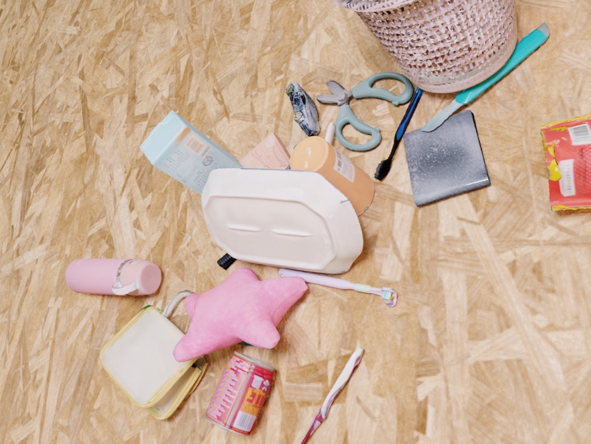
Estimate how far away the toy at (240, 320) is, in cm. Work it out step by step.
Opposite edges: (184, 305), (307, 287)
Real size across the view: about 17.6 cm
Size in pixels = sqrt((307 - 184)^2 + (305 - 287)^2) = 124 px
Focal length: about 560 px
Distance from the camera = focal length * real size / size in pixels = 560 * 17.6 / 124 = 79.5 cm
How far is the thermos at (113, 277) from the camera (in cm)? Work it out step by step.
Opposite edges: (65, 277), (162, 277)
Real size across the view: about 17.1 cm
Size in pixels = 162 - 65 = 97 px
Distance from the camera = focal length * real size / size in pixels = 560 * 17.1 / 97 = 98.7 cm
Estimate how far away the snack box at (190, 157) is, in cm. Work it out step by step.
Opposite edges: (168, 113), (241, 168)
Real size across the view: about 13.9 cm
Size in pixels = sqrt((241 - 168)^2 + (168 - 113)^2) = 91 px
Distance from the camera = focal length * real size / size in pixels = 560 * 13.9 / 91 = 85.5 cm
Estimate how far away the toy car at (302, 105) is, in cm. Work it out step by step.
Opposite edges: (294, 81), (312, 136)
Real size across the view: about 9.2 cm
Size in pixels = sqrt((312 - 294)^2 + (136 - 81)^2) = 58 px
Distance from the camera = focal length * real size / size in pixels = 560 * 9.2 / 58 = 88.8 cm
